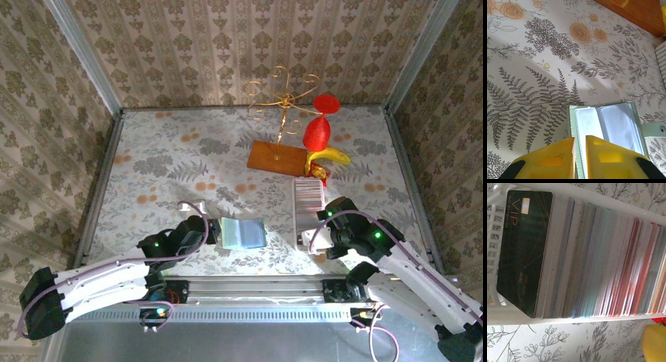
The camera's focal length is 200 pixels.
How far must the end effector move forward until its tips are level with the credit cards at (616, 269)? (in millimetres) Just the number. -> 71
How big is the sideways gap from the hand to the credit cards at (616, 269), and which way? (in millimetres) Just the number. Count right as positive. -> 52
